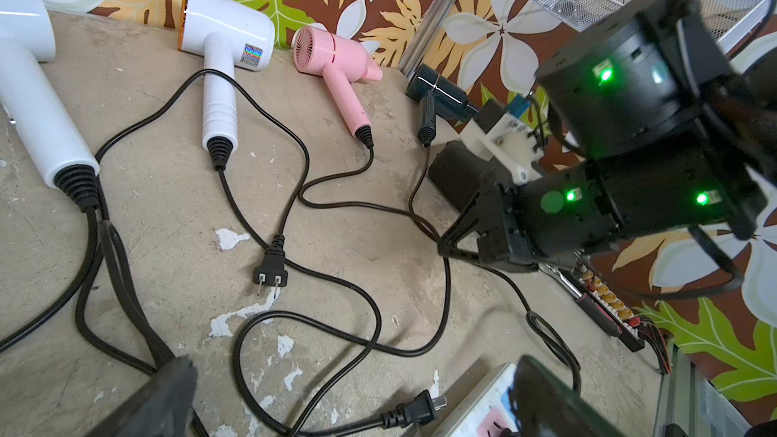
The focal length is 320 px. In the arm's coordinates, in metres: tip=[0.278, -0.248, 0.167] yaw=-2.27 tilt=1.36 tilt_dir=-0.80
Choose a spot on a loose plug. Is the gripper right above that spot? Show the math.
Loose plug: pixel (415, 412)
Going straight down, the gripper lands: below the picture
Gap right in the picture ≈ 0.119 m
Gap up in the picture ≈ 0.048 m
Picture right, in the arm's axes = (cos(yaw), sin(yaw)) = (cos(-2.27), sin(-2.27)) = (-0.644, -0.765)
Picture up, in the arm's axes = (-sin(yaw), cos(yaw)) = (0.765, -0.644)
Move = gap right * picture right + gap up * picture up = 0.119 * (-0.644, -0.765) + 0.048 * (0.765, -0.644) = (-0.040, -0.122) m
Target = tip + move = (0.278, -0.248) + (-0.040, -0.122) = (0.238, -0.370) m
Distance to move = sqrt((-0.040)^2 + (-0.122)^2) = 0.128 m
Lined up (within 0.02 m)? 0.128 >= 0.02, so no
